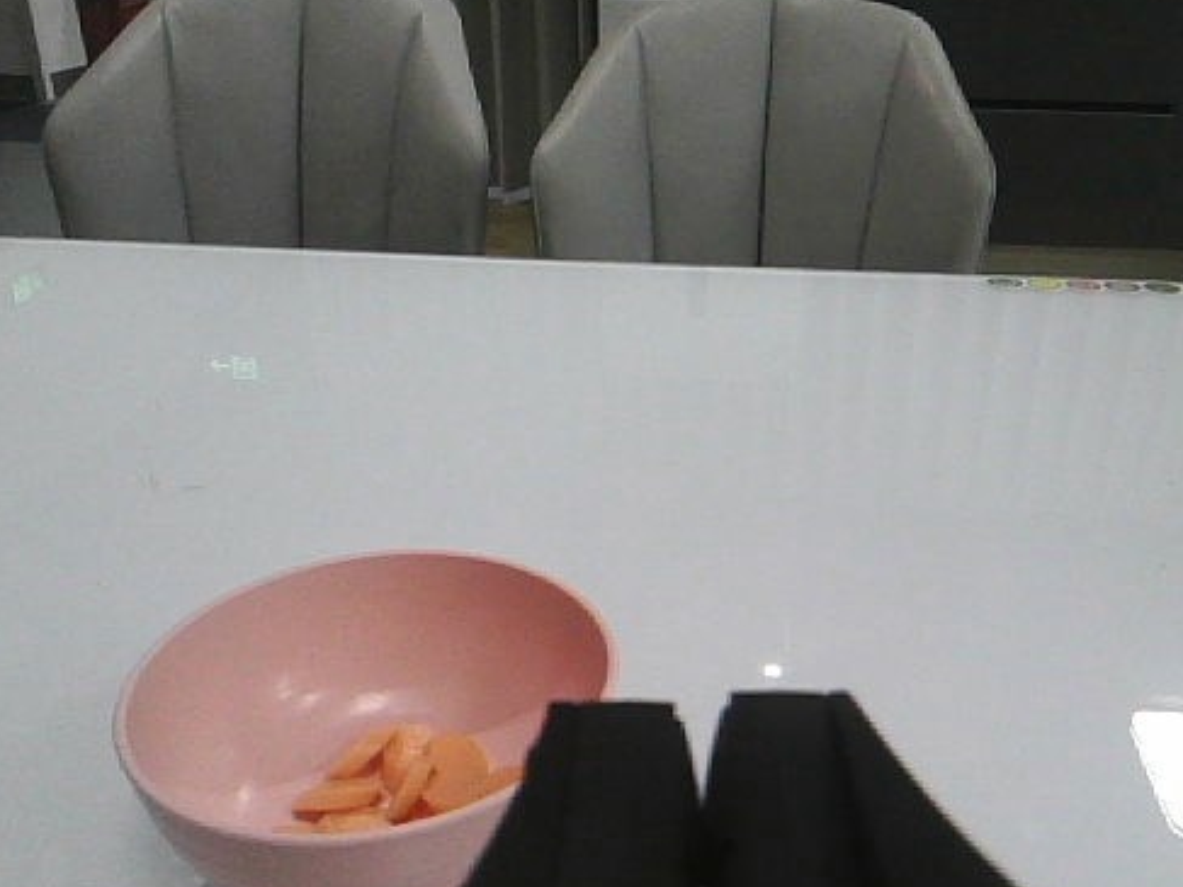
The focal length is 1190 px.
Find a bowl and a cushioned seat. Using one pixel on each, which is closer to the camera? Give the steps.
Bowl: pixel (326, 652), depth ~ 39.1 cm
Cushioned seat: pixel (295, 105), depth ~ 135.2 cm
Compare the depths: 39.1 < 135.2
Closer to the camera: bowl
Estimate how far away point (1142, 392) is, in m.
0.71
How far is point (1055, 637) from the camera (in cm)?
47.1
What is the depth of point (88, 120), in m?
1.27
